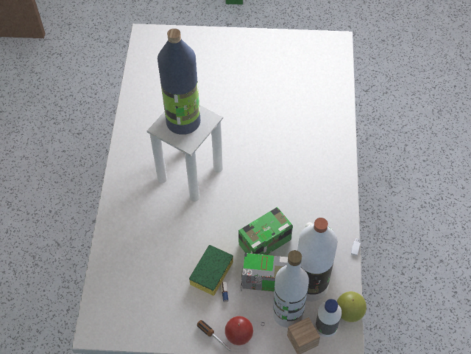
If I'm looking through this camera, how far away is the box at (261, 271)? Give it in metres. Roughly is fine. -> About 1.8 meters.
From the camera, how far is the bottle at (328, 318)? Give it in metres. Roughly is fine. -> About 1.7 meters.
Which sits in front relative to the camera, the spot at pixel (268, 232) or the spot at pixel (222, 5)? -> The spot at pixel (268, 232).
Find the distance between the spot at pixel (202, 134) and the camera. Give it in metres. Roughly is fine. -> About 1.9 meters.
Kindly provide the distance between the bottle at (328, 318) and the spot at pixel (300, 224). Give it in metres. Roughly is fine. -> About 0.3 meters.
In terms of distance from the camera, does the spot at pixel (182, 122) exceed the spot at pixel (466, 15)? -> No.
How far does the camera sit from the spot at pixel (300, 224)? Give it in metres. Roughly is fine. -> About 2.0 meters.
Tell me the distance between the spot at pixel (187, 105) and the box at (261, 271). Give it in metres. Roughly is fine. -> About 0.4 meters.
